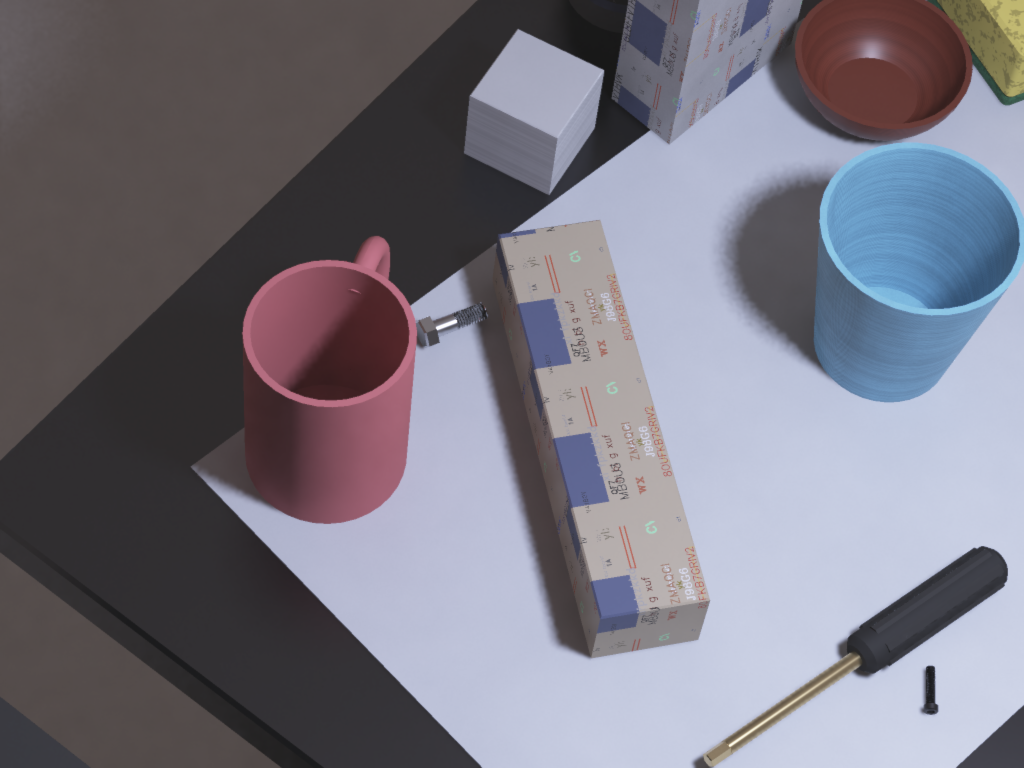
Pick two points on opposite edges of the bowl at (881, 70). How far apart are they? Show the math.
Physical size ≈ 8.2 cm
Edge pixels: (797, 70), (972, 70)
Apparent size = 972 − 797 = 175 px
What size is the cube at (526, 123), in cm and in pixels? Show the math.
Physical size ≈ 6.2 cm
Edge pixels: (503, 171), (562, 50)
Apparent size = √((562 − 503)² + (171 − 50)²) = 135 px
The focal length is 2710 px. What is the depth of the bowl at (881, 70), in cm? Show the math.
Depth = focal length × physical size / apparent size = 2710 × 8.2 / 175 = 127.0 cm
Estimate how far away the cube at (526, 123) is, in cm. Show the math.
Depth = focal length × physical size / apparent size = 2710 × 6.2 / 135 = 124.5 cm
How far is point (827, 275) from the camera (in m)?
1.135
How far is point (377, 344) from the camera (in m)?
1.131
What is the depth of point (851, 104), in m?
1.273
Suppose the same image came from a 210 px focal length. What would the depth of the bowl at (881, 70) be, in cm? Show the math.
Depth = focal length × physical size / apparent size = 210 × 8.2 / 175 = 9.8 cm
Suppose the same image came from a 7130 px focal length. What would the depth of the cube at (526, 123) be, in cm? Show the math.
Depth = focal length × physical size / apparent size = 7130 × 6.2 / 135 = 327.5 cm
